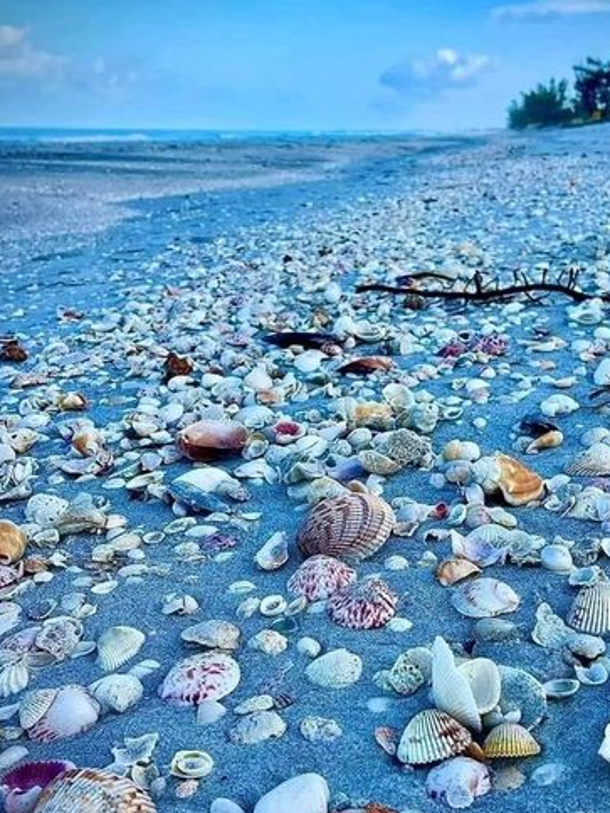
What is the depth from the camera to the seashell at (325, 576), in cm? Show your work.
Opposite edges: (289, 579), (356, 579)
Actual size across the line of sight: about 3.8 cm
Apparent size = 356 - 289 = 67 px
Focal length: about 780 px
Distance = focal length * actual size / apparent size = 780 * 3.8 / 67 = 44.2 cm
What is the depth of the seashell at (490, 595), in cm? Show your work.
Opposite edges: (451, 602), (517, 593)
Actual size across the line of sight: about 3.6 cm
Apparent size = sqrt((517 - 451)^2 + (602 - 593)^2) = 67 px
Distance = focal length * actual size / apparent size = 780 * 3.6 / 67 = 41.9 cm
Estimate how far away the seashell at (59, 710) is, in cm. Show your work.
Opposite edges: (18, 720), (99, 705)
Actual size across the line of sight: about 3.7 cm
Apparent size = sqrt((99 - 18)^2 + (720 - 705)^2) = 82 px
Distance = focal length * actual size / apparent size = 780 * 3.7 / 82 = 35.2 cm
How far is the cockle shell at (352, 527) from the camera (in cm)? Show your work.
Opposite edges: (300, 527), (394, 527)
Actual size across the line of sight: about 5.7 cm
Apparent size = 394 - 300 = 94 px
Distance = focal length * actual size / apparent size = 780 * 5.7 / 94 = 47.3 cm
